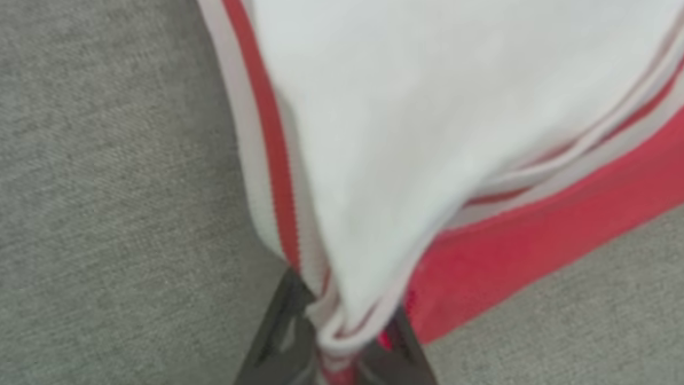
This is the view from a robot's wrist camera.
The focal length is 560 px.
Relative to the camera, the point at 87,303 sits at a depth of 0.123 meters.
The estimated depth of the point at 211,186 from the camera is 0.132 meters.
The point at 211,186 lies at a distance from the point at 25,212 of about 0.041 meters.
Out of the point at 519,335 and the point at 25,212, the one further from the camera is the point at 519,335.
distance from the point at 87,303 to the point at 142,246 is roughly 0.018 meters
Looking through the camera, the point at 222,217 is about 0.132 meters away.
